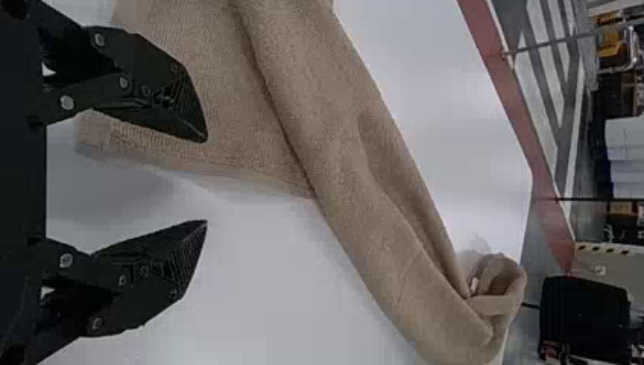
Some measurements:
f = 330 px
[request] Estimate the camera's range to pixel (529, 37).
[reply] 150.3 inches from the camera.
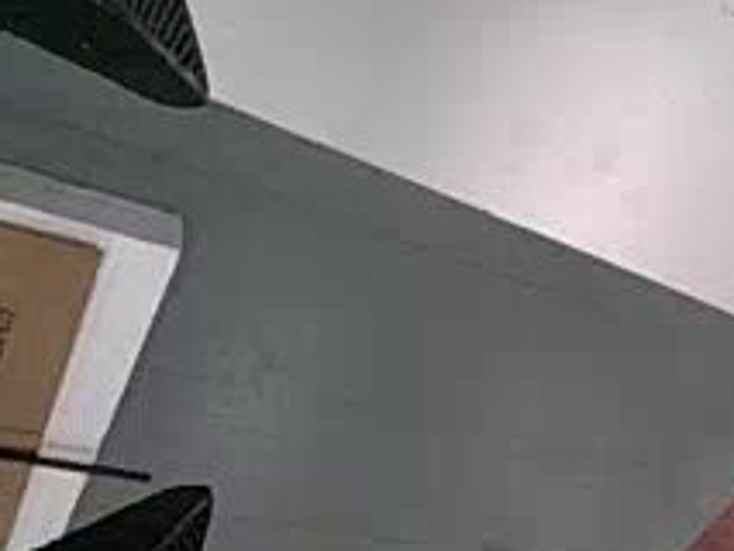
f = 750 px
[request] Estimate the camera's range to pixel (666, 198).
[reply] 14.7 inches from the camera.
